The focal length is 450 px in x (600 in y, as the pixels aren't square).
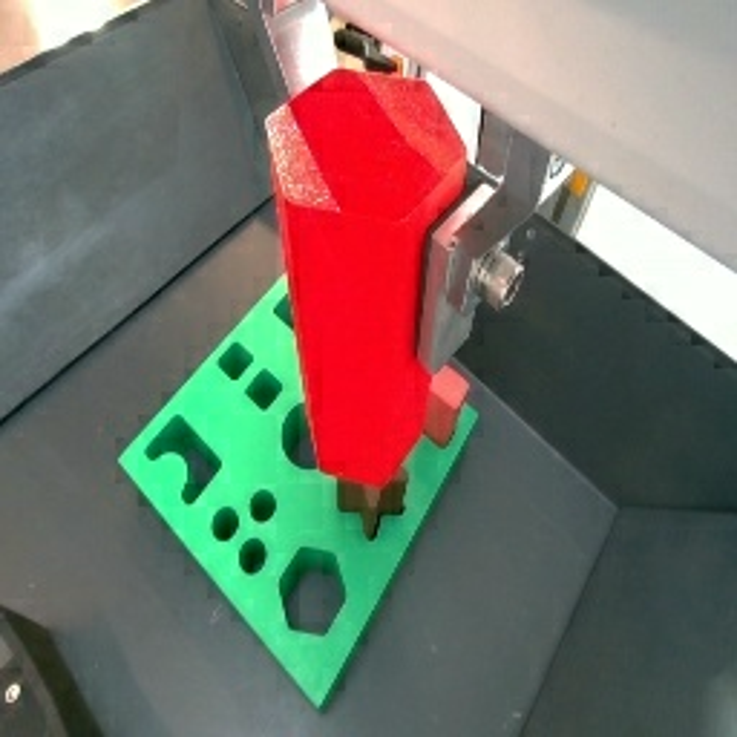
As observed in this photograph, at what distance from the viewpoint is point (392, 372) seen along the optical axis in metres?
0.135

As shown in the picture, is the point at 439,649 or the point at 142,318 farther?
the point at 142,318

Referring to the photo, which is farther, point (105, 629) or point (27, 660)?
point (105, 629)

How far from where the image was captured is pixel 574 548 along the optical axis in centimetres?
42.0

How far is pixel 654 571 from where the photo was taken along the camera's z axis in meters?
0.374

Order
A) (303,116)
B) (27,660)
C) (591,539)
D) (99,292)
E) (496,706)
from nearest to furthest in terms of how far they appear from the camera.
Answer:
(303,116) < (27,660) < (496,706) < (591,539) < (99,292)

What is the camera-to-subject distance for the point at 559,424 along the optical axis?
1.470 ft

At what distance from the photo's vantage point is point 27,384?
17.92 inches

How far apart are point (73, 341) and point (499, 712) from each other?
492mm

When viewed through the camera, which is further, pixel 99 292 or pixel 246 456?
pixel 99 292

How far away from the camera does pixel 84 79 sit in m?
0.484

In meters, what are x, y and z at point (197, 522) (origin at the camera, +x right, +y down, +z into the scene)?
(-0.133, 0.094, 0.365)

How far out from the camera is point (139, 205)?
512mm

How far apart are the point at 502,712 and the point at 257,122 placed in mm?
559

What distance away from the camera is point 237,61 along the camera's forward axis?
563 millimetres

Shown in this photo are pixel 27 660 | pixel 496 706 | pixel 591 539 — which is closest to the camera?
pixel 27 660

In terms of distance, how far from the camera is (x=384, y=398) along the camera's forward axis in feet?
0.465

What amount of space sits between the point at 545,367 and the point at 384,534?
202mm

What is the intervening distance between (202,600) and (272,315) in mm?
209

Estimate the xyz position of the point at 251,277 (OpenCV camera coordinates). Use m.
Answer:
(-0.131, -0.082, 0.543)

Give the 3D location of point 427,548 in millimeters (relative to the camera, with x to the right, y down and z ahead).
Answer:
(62, 125, 413)

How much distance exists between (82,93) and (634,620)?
0.656 m

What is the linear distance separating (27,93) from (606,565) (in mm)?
664
